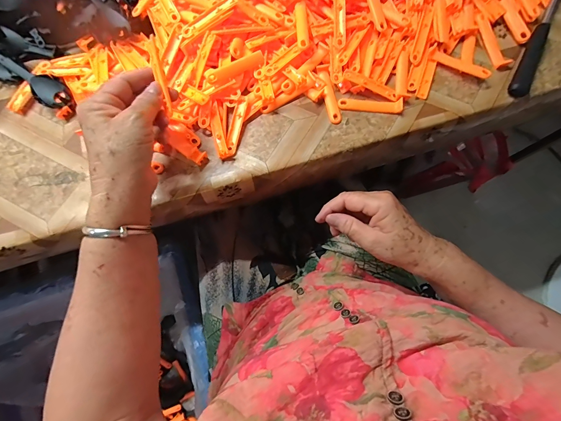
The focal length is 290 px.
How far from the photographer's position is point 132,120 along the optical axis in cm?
24.9

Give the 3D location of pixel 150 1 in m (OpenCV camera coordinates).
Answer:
(-0.160, -0.258, 0.361)

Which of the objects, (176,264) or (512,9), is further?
(176,264)

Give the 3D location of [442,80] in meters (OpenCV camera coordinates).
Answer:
(0.211, -0.169, 0.384)

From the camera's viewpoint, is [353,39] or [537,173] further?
[537,173]

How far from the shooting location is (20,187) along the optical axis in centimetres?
35.3

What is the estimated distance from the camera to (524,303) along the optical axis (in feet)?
1.010

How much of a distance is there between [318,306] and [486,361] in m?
0.163

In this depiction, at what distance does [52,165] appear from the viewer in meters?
0.360

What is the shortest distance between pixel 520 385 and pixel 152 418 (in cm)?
30.6

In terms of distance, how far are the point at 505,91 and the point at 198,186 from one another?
0.406 metres

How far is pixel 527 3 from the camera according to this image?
41.3 cm

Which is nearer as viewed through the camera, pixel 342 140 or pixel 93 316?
pixel 93 316

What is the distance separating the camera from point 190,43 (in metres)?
0.356

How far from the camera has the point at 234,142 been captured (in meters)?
0.359

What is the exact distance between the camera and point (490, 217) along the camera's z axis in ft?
3.762

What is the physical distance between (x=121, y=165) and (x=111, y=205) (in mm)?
35

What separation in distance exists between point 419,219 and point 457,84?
0.880 meters

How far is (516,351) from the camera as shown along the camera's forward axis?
0.712ft

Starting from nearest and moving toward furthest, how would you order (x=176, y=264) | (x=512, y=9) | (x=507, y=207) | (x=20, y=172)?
(x=20, y=172) → (x=512, y=9) → (x=176, y=264) → (x=507, y=207)

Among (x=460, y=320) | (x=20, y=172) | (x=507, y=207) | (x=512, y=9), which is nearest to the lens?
(x=460, y=320)

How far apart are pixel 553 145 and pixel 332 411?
1539mm

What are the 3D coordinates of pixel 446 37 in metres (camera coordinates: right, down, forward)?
(0.217, -0.226, 0.386)
